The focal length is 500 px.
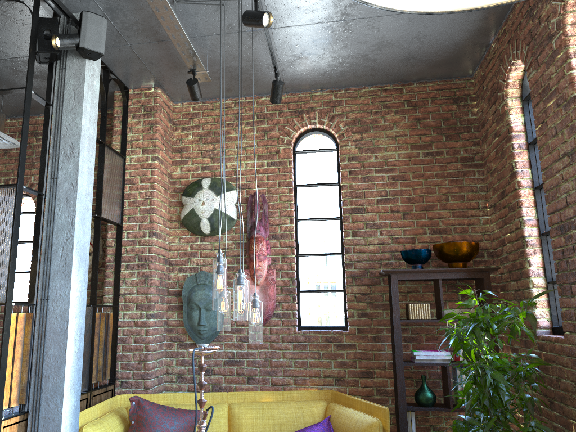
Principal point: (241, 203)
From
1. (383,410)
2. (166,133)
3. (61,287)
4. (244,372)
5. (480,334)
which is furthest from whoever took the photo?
(166,133)

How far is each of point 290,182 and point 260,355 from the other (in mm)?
1480

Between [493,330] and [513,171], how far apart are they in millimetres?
1338

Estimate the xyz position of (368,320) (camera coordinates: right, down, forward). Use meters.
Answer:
(1.02, 0.94, 3.97)

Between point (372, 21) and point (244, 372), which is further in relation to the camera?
point (244, 372)

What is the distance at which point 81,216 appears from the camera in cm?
305

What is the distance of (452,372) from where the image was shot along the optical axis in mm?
3652

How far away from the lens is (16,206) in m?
2.78

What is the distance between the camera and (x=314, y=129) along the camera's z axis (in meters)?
4.49

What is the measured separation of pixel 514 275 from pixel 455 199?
820mm

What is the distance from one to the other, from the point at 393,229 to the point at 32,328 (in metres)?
2.80

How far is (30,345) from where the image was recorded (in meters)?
2.85

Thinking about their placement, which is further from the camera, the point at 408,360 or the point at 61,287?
the point at 408,360

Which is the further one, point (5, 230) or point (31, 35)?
point (31, 35)

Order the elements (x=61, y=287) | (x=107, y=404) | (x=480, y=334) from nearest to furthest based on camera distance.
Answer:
(x=480, y=334)
(x=61, y=287)
(x=107, y=404)

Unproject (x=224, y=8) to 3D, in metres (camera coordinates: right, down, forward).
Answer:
(-0.11, -1.26, 3.21)

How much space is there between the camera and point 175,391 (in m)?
4.16

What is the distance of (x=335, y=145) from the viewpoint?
14.6ft

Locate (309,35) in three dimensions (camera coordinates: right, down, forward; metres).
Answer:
(0.49, -1.21, 3.59)

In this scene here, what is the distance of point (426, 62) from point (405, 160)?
0.80m

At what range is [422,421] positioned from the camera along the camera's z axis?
3.75m

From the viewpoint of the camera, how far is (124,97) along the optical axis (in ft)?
14.3

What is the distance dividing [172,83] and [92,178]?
4.81 ft
